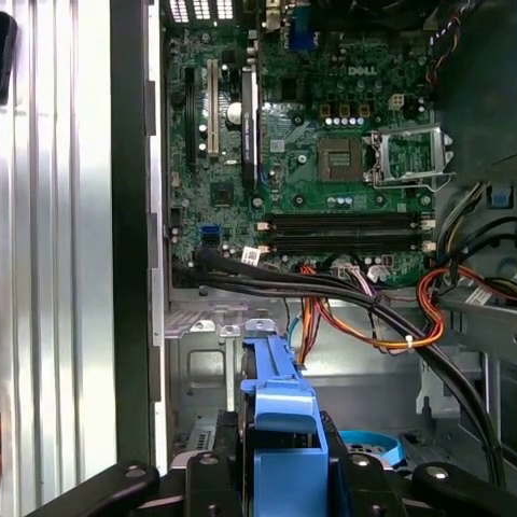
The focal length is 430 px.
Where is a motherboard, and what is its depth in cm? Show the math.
Position in the image: (274, 171)
Opposite edges: (300, 35), (300, 264)
Apparent size = 264 - 35 = 229 px
True size ≈ 21.3 cm
Depth = focal length × true size / apparent size = 430 × 21.3 / 229 = 40.0 cm
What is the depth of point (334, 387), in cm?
41.2
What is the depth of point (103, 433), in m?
0.410
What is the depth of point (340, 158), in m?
0.396
